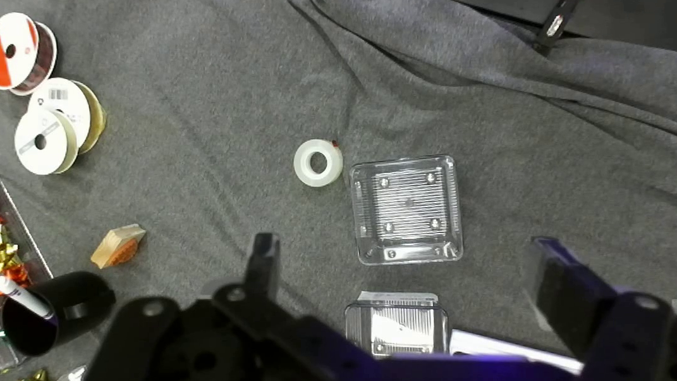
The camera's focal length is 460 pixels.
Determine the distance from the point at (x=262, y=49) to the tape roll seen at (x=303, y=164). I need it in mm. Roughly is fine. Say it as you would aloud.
one hundred forty-four millimetres
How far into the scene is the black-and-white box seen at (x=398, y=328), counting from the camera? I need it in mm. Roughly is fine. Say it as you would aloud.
five hundred twenty-eight millimetres
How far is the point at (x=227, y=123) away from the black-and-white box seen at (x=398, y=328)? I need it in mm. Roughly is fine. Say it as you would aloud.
three hundred fifteen millimetres
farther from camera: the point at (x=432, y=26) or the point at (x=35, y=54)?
the point at (x=35, y=54)
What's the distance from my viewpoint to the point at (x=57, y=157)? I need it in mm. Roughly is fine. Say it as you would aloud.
five hundred seventy-six millimetres
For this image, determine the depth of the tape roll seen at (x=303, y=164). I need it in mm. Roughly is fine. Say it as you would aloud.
five hundred twenty-seven millimetres
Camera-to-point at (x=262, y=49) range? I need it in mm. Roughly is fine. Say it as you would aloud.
five hundred forty-two millimetres
